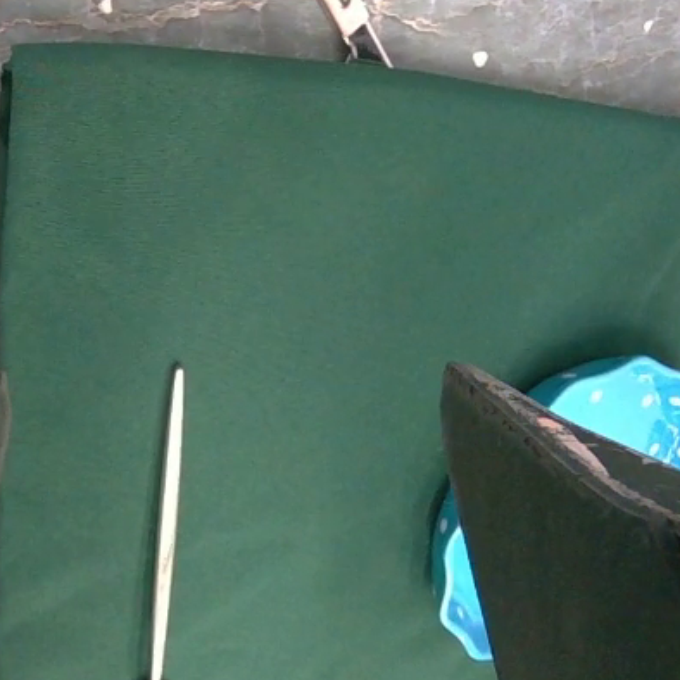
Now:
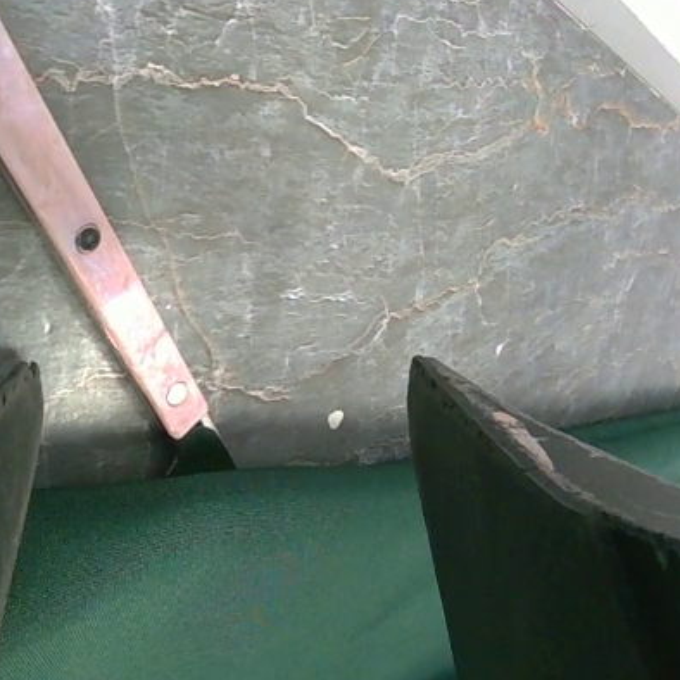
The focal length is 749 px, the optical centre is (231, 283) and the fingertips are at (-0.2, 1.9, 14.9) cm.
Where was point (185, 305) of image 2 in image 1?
out of view
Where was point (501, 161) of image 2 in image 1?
out of view
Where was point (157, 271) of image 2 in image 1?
out of view
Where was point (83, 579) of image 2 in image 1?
[281, 130]
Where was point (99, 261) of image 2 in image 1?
out of view
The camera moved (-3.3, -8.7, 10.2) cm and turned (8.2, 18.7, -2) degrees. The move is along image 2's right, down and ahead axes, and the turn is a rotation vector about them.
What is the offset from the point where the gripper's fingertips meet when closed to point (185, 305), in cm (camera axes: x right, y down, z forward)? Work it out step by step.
Same point in image 1: out of view, so can't triangulate
Estimated depth ~ 17.7 cm
Right of the camera = (x - centre x) * depth / focal length = (185 - 231) * 17.7 / 749 = -1.1 cm
Down from the camera = (y - centre y) * depth / focal length = (305 - 283) * 17.7 / 749 = 0.5 cm
From the fingertips = (right, down, depth) - fingertips = (-1.1, 0.5, 17.7) - (-0.2, 1.9, 14.9) = (-0.9, -1.4, 2.8) cm
Between the fingers? no
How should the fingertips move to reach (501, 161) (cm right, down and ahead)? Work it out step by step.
Same point in image 1: out of view, so can't triangulate
Estimated depth ~ 25.8 cm
Right of the camera = (x - centre x) * depth / focal length = (501 - 231) * 25.8 / 749 = 9.3 cm
Down from the camera = (y - centre y) * depth / focal length = (161 - 283) * 25.8 / 749 = -4.2 cm
From the fingertips = (right, down, depth) - fingertips = (9.3, -4.2, 25.8) - (-0.2, 1.9, 14.9) = (9.5, -6.1, 10.9) cm
Between the fingers? no
